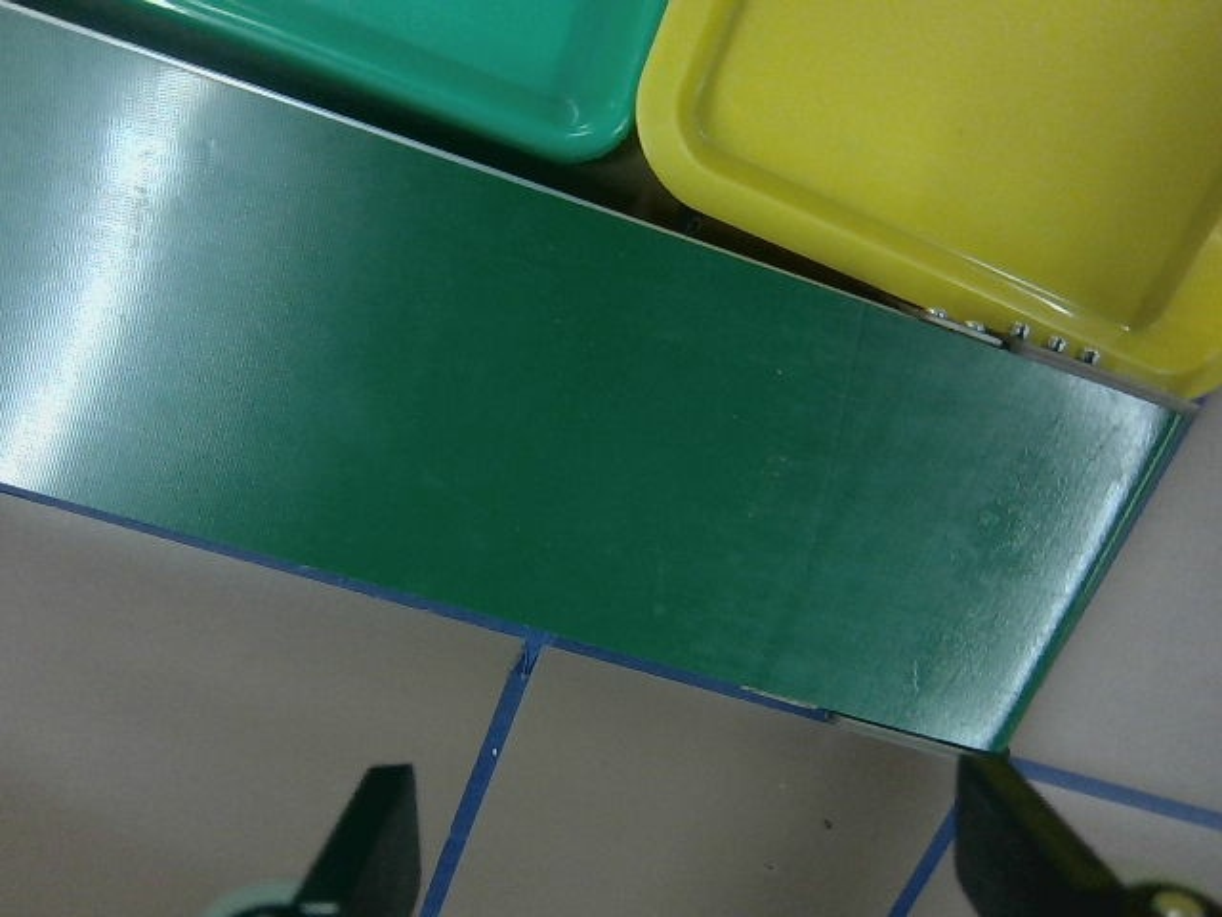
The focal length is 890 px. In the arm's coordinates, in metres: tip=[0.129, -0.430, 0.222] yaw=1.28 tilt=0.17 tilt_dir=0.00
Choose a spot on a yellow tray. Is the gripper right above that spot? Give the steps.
Yellow tray: at (999, 161)
Going straight down, the gripper lands at: (625, 500)
Offset right in the image ≈ 0.154 m
Offset up in the image ≈ 0.113 m
Image right, in the arm's axes = (cos(yaw), sin(yaw)) = (cos(1.28), sin(1.28)) = (0.287, 0.958)
Image up, in the arm's axes = (-sin(yaw), cos(yaw)) = (-0.958, 0.287)
Move = offset right · image right + offset up · image up = 0.154 · (0.287, 0.958) + 0.113 · (-0.958, 0.287) = (-0.064, 0.180) m
New position = tip + move = (0.129, -0.430) + (-0.064, 0.180) = (0.065, -0.250) m
Distance to move = √((-0.064)² + 0.180²) = 0.191 m
Lined up (within 0.02 m)? 0.191 ≥ 0.02, so no
